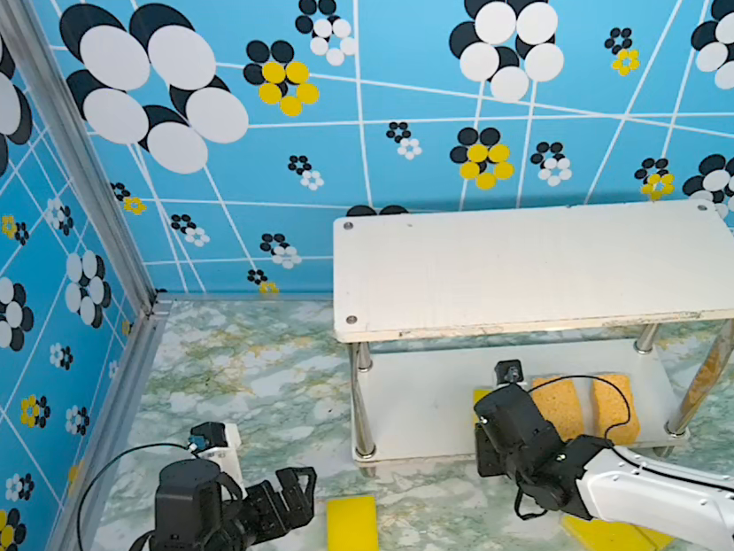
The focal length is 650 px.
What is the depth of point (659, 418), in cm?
99.4
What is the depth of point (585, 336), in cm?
117.1
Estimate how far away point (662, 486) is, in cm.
57.7
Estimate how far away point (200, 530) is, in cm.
62.0
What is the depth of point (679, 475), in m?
0.58
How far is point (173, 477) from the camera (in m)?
0.62
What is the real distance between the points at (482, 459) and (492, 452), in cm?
1.7
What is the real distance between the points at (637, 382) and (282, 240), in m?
0.66
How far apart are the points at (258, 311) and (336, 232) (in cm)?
44.4
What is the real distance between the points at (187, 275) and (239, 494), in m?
0.64
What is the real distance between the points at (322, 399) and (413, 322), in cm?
40.2
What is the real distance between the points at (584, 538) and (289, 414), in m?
0.50
